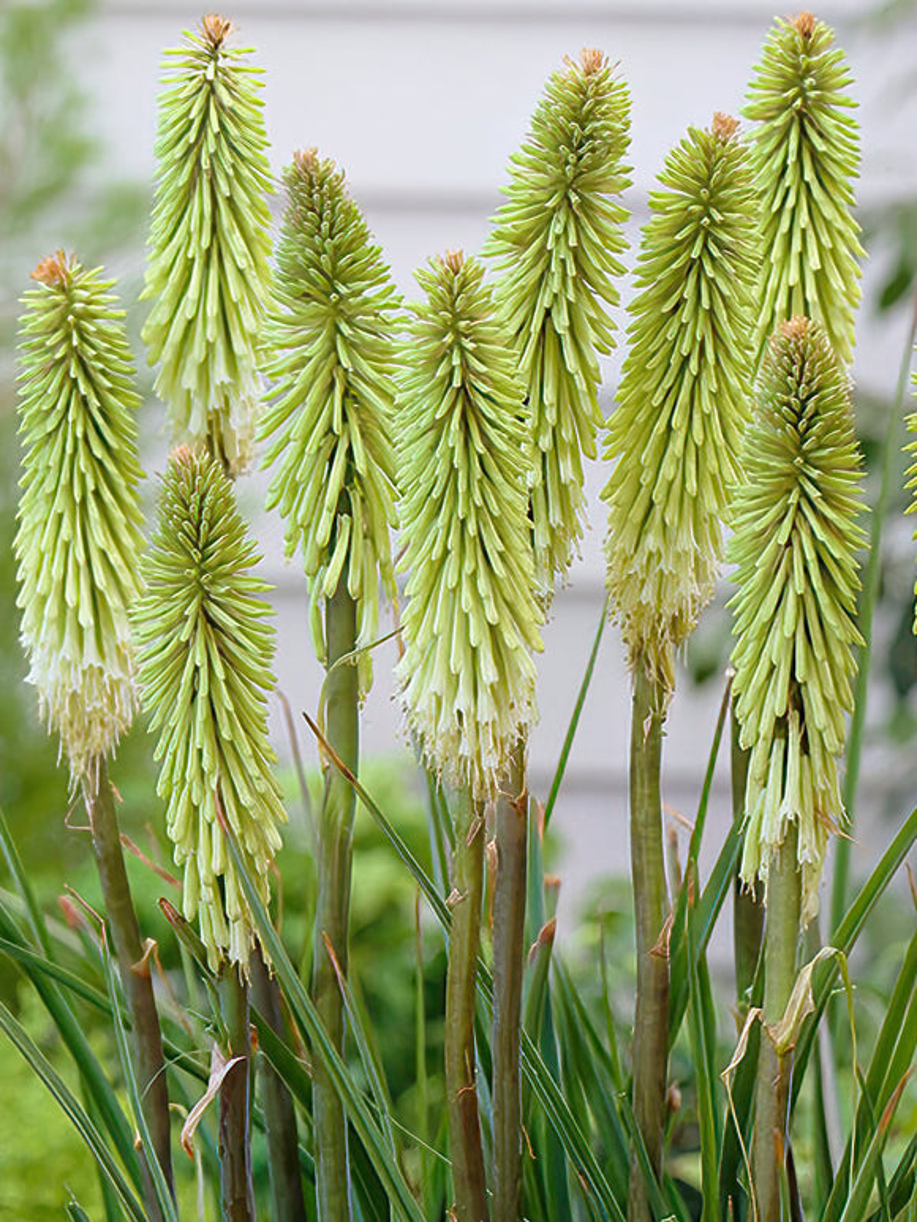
From where the picture was taken, the flower stalk at (565, 421) is about 0.663 metres away.
The picture puts the thick green stem at (511, 984) at a depth of 0.642 metres.
Judging by eye, point (799, 92) is 0.706 metres from the camera.
